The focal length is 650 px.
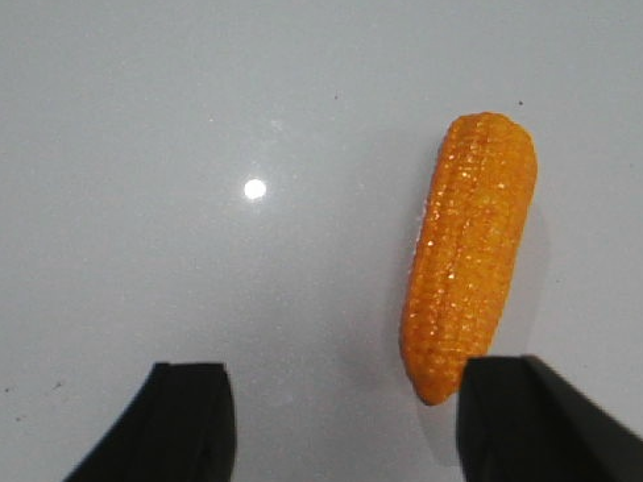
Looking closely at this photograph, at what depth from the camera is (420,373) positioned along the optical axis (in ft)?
0.84

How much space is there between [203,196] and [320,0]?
147mm

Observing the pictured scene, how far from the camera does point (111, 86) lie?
1.220 feet

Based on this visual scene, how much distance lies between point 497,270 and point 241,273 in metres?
0.12

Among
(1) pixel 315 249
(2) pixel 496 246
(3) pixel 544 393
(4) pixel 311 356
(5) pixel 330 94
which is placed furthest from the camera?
(5) pixel 330 94

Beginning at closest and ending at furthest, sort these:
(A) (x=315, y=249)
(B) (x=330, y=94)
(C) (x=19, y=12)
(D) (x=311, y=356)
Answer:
(D) (x=311, y=356) < (A) (x=315, y=249) < (B) (x=330, y=94) < (C) (x=19, y=12)

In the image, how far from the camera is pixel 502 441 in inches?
3.65

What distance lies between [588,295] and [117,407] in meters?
0.22

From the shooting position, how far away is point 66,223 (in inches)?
13.14

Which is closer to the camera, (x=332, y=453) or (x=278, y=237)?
(x=332, y=453)

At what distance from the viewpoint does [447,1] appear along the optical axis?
38.2cm

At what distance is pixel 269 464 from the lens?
0.903 ft

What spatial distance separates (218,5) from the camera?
1.291 ft

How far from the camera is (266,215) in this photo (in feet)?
1.07

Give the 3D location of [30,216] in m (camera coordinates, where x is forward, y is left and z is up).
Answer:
(0.337, 0.149, 0.013)

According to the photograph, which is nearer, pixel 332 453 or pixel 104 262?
pixel 332 453

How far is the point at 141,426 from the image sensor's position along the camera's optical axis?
95 mm

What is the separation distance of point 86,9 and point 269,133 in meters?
0.15

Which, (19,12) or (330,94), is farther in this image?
(19,12)

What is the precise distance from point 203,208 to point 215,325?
0.06 meters

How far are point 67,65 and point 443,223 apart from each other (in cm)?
24.6

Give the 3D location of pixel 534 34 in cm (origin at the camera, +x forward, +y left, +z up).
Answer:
(36.6, -12.0, 11.7)

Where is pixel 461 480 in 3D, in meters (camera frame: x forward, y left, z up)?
(0.267, -0.057, -0.098)
